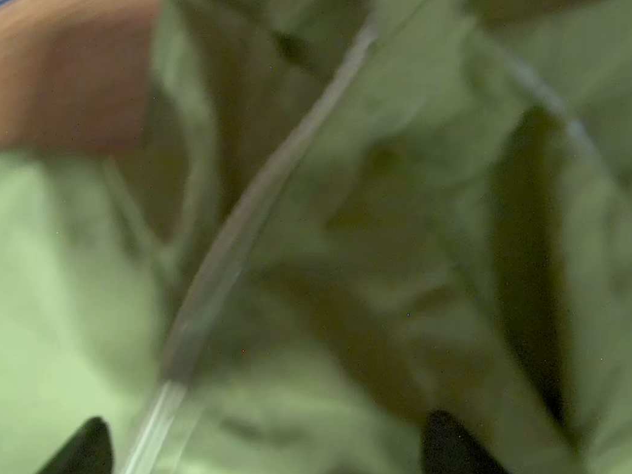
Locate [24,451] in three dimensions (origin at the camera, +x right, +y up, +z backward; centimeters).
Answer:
(-9.3, -6.4, -12.3)

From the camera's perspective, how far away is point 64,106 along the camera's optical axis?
18.8 cm

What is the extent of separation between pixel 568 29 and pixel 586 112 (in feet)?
0.06

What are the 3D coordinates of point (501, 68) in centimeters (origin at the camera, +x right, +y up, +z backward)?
(4.2, 3.7, -9.7)

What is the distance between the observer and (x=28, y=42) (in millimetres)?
192

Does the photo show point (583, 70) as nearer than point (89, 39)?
Yes

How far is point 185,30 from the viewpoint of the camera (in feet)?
0.39

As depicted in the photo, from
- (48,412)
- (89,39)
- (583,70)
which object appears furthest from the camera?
(89,39)

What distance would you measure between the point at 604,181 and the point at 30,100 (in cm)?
23.9

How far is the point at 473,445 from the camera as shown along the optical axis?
0.09 metres

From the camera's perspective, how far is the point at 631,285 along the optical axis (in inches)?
3.98

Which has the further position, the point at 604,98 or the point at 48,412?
the point at 48,412

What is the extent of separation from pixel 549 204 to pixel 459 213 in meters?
0.02

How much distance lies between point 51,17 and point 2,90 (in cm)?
4.6

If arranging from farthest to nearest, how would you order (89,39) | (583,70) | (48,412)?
1. (89,39)
2. (48,412)
3. (583,70)

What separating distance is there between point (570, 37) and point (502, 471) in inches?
3.27

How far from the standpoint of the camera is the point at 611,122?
0.10 meters

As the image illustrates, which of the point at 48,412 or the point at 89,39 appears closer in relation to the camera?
the point at 48,412

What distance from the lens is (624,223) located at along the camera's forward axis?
10.0cm

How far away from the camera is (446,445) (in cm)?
8.7

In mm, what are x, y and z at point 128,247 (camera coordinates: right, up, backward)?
(-52, -3, -107)

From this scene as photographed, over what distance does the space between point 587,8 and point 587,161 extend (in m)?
0.03

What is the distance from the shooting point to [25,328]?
0.371 feet
